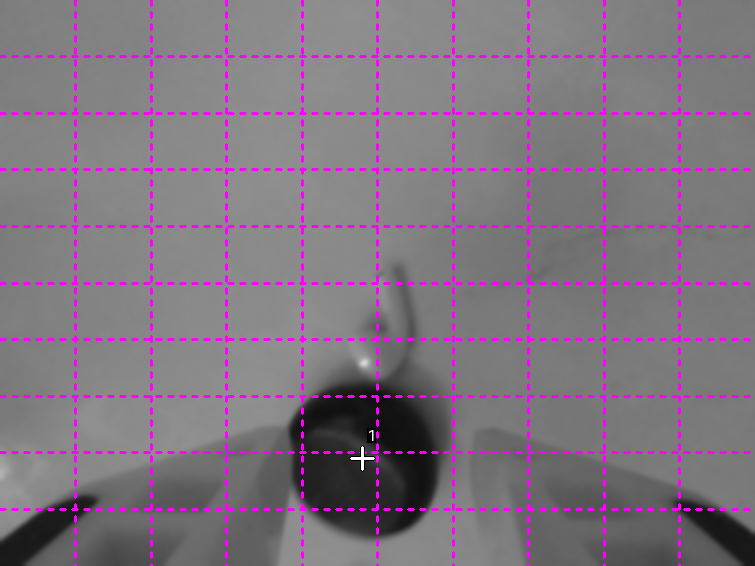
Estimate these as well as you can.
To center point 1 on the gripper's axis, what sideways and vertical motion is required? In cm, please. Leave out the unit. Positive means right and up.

(-0.5, -3.3)

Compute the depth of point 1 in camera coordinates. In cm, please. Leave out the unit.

13.4

